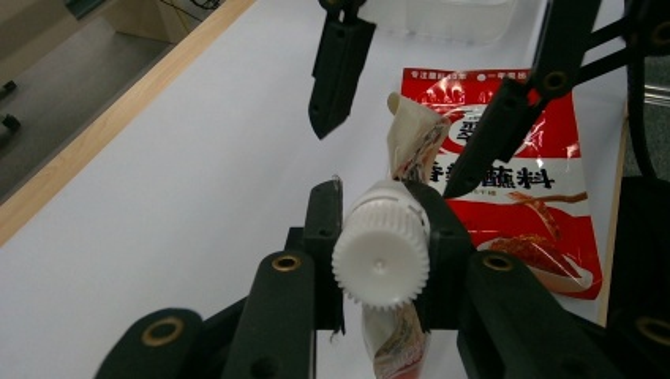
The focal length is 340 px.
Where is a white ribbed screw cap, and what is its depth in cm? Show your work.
Location: (380, 255)
Opposite edges: (337, 244), (425, 244)
Size in pixels = 425 - 337 = 88 px
Actual size: about 1.9 cm
Distance = focal length * actual size / size in pixels = 340 * 1.9 / 88 = 7.3 cm
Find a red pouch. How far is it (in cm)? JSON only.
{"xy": [523, 215], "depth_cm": 25.0}
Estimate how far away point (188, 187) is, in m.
0.35
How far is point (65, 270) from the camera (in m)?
0.31
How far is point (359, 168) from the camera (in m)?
0.32
